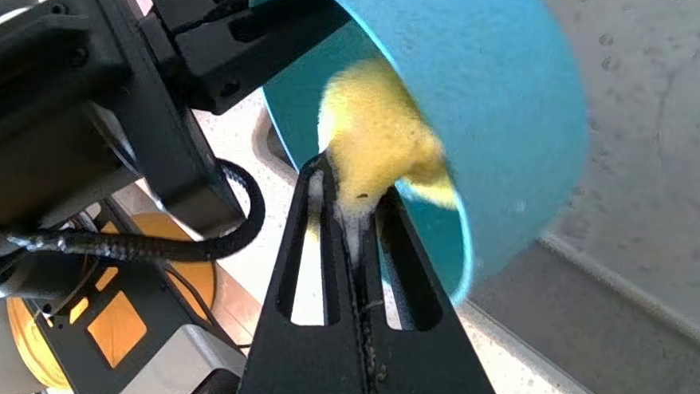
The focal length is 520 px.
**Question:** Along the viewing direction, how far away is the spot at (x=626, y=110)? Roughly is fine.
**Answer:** 45 centimeters

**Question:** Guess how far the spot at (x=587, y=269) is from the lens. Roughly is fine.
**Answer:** 47 centimeters

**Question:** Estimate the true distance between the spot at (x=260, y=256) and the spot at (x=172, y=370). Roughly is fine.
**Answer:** 16 centimeters

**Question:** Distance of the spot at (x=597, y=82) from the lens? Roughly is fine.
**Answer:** 46 centimeters

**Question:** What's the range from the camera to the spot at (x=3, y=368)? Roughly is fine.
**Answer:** 139 centimeters

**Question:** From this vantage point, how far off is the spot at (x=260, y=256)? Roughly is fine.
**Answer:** 39 centimeters

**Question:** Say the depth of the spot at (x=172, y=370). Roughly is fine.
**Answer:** 45 centimeters

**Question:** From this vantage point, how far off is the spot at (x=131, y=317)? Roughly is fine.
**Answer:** 48 centimeters

